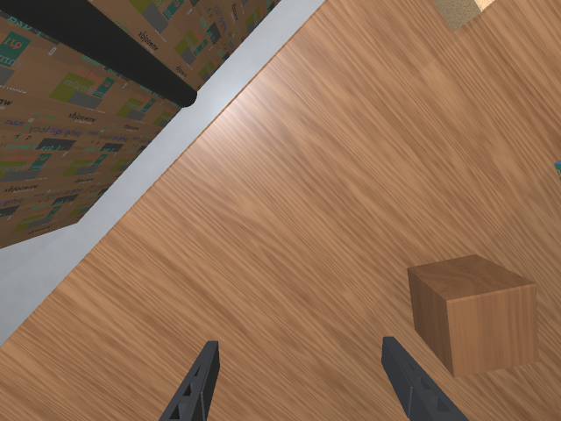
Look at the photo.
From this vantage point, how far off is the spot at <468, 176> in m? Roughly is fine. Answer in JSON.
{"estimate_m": 0.25}
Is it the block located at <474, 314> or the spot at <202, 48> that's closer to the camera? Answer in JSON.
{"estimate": "block located at <474, 314>"}
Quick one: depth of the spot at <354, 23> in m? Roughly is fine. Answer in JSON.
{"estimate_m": 0.22}
